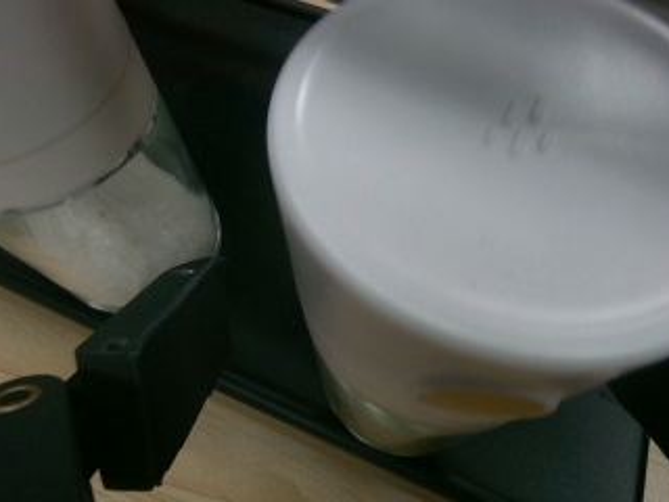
**Question:** Could you estimate how far the spot at pixel (139, 111) is from the camera?
**Answer:** 0.113m.

**Question:** Along the optical axis, what's the offset from the spot at pixel (147, 354) to the spot at pixel (291, 381)?
**Answer:** 0.095m.

**Question:** In terms of distance to the camera, which is greater: the spot at pixel (193, 132) or the spot at pixel (571, 436)?
**Answer:** The spot at pixel (193, 132).

**Question:** Estimate the distance from the camera to the spot at pixel (34, 82).
**Answer:** 0.086m.

**Question:** From the camera, how far is the spot at pixel (214, 233)?
**Answer:** 0.178m.

**Question:** Please determine how far apart the spot at pixel (139, 111) and the spot at pixel (193, 132) are.
**Answer:** 0.113m.

**Question:** Estimate the distance that separates the spot at pixel (291, 381) and the spot at pixel (214, 233).
**Answer:** 0.063m.

